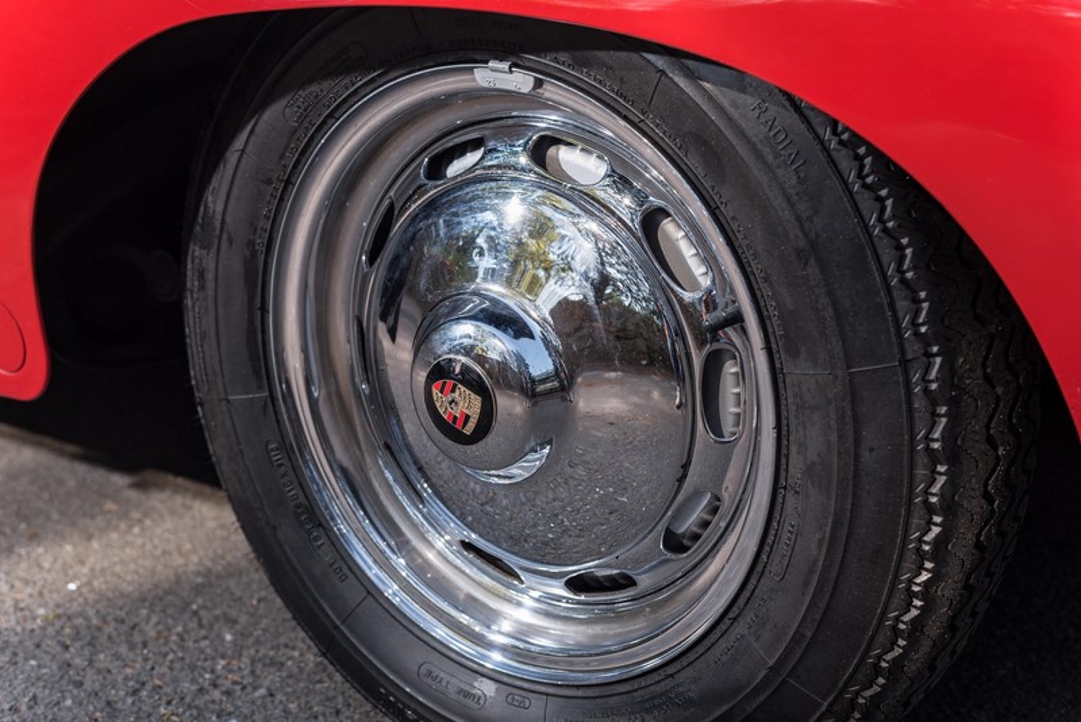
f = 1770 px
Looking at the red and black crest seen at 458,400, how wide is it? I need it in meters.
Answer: 0.057 meters.
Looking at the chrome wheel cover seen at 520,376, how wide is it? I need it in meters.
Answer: 0.410 meters.
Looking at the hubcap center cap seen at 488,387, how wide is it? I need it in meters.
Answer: 0.125 meters.
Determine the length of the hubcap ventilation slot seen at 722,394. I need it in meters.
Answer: 0.056 meters.
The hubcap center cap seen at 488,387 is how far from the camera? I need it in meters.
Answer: 1.125 meters.
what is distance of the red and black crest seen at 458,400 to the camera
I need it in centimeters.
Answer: 114.0 centimeters.
